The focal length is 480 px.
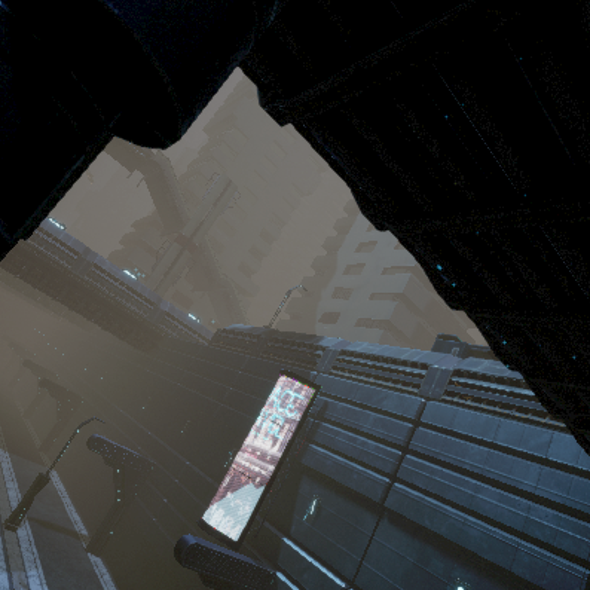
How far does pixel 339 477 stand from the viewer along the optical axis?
16.3 m

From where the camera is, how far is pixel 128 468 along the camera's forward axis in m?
25.0

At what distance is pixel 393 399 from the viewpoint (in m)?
16.6

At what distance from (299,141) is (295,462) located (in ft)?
205

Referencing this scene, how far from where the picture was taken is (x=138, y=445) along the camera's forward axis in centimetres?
2905

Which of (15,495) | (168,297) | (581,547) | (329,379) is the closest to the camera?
(581,547)

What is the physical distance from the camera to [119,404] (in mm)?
35036

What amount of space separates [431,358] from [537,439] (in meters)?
5.39

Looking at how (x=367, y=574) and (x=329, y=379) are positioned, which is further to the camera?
(x=329, y=379)

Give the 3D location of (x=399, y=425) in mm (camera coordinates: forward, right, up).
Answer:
(15721, 3501, -4378)

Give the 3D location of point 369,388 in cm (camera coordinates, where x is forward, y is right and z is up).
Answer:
(1772, 282, -353)

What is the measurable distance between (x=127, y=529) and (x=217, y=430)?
6834 millimetres

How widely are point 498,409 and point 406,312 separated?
2913 centimetres

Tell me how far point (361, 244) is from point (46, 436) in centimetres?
3548

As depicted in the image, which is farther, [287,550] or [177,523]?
[177,523]

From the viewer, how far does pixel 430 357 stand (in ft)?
57.1

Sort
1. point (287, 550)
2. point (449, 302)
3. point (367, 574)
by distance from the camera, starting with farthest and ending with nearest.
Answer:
point (287, 550) > point (367, 574) > point (449, 302)

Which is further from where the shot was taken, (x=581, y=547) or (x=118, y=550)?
(x=118, y=550)

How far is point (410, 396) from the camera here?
637 inches

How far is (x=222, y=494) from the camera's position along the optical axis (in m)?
19.6

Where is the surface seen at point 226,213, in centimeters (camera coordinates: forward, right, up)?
(6666, -934, 1129)

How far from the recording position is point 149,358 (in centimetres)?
3568

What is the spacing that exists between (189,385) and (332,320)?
22.1 m
